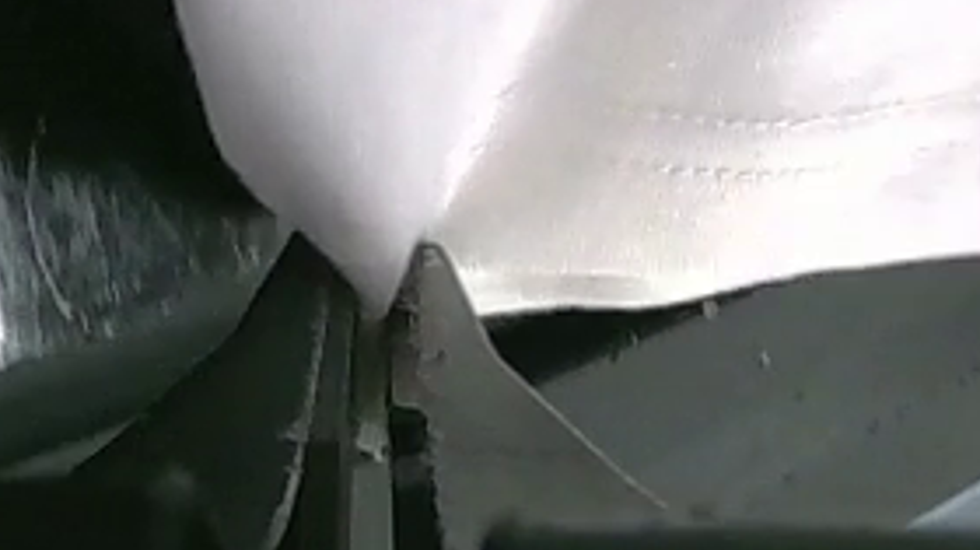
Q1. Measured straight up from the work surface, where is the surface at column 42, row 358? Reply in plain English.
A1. Its height is 0 mm.

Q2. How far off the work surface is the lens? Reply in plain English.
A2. It's 101 mm up.

